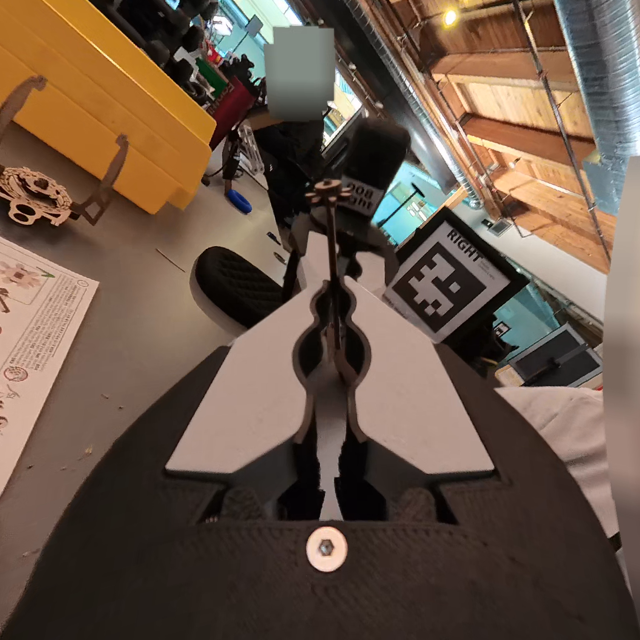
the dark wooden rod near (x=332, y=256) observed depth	143 millimeters
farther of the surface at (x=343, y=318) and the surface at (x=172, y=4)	the surface at (x=172, y=4)
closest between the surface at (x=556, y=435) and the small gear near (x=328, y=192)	the small gear near (x=328, y=192)
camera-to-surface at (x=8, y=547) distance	131 millimeters
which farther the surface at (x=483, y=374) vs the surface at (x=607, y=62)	the surface at (x=607, y=62)
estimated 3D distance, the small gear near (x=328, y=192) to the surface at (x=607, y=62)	3124 millimeters
